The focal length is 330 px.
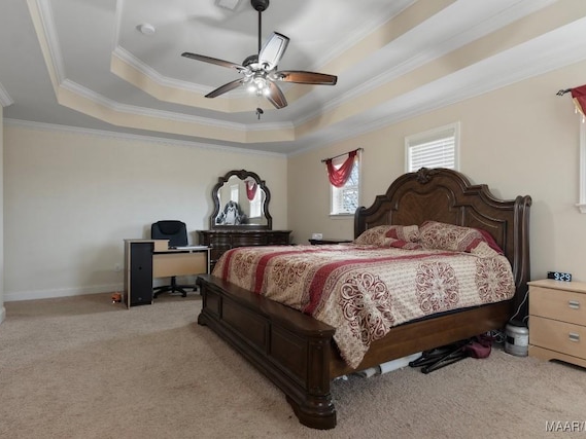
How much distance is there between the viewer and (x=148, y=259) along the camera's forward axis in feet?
14.3

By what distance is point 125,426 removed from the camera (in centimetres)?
175

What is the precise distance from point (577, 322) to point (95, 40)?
476 centimetres

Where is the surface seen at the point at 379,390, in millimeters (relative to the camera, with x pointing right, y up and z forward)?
(565, -1122, 2179)

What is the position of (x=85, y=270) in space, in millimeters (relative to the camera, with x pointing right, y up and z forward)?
(-3228, -801, 5015)

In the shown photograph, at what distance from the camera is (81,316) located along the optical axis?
12.6 feet

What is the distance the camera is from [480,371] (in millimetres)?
2478

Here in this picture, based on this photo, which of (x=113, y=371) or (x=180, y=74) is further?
(x=180, y=74)

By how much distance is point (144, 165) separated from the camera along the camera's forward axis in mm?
5419

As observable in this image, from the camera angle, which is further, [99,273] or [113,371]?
[99,273]

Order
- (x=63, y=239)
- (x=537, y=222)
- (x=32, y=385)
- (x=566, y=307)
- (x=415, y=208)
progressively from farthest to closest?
1. (x=63, y=239)
2. (x=415, y=208)
3. (x=537, y=222)
4. (x=566, y=307)
5. (x=32, y=385)

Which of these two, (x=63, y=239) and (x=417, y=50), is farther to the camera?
(x=63, y=239)

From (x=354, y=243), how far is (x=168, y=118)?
11.4ft

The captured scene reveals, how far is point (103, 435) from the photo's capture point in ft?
5.47

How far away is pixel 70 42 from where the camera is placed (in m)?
3.11

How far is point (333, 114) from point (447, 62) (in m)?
1.75

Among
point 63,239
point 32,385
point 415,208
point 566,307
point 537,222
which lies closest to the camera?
point 32,385

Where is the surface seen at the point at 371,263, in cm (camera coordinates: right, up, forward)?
(55, -31, 232)

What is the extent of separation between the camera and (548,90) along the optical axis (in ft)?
10.0

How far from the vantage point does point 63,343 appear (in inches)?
116

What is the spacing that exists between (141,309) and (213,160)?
9.70ft

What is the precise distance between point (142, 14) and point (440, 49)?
2.89 m

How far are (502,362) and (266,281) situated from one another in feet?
6.48
